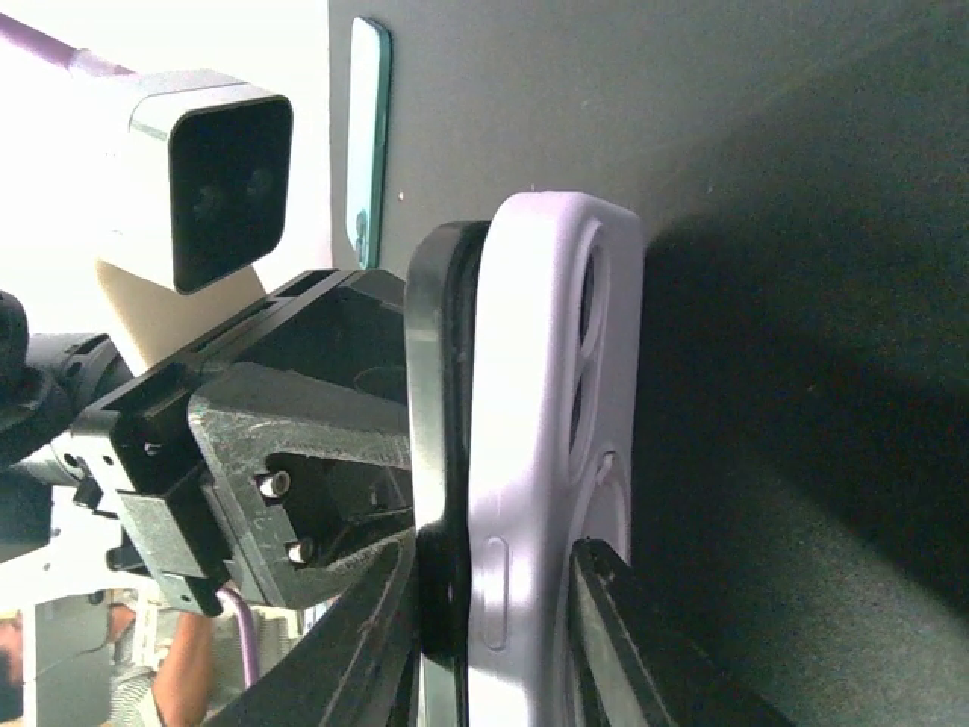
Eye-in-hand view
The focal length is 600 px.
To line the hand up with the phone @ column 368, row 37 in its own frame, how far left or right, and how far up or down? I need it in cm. left 7.1 and up 9.4
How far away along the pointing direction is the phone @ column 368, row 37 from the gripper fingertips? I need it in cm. 31.3
